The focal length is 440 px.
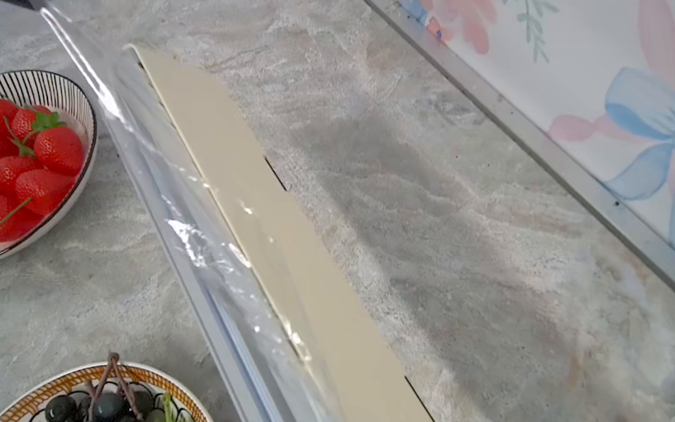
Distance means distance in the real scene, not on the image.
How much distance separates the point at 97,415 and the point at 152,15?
1.395 feet

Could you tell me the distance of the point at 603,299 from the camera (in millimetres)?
322

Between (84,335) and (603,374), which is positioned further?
(84,335)

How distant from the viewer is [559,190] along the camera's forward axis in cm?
36.8

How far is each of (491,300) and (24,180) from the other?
1.320 ft

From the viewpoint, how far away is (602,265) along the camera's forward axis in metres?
0.334

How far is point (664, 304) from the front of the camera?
1.030 feet

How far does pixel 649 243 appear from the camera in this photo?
0.347 meters

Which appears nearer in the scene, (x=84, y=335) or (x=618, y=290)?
(x=618, y=290)

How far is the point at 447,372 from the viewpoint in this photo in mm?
317

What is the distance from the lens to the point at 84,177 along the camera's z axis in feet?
1.342

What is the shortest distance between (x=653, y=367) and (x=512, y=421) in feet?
0.366

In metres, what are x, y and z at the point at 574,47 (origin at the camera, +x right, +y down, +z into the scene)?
(0.191, -0.122, 0.340)

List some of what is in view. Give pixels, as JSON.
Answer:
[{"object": "plastic wrap", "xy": [195, 237]}]

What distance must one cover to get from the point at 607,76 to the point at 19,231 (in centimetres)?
50.2

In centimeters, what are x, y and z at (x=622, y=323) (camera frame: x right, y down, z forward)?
(21.9, 8.1, 31.3)

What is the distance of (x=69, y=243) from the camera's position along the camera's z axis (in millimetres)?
418
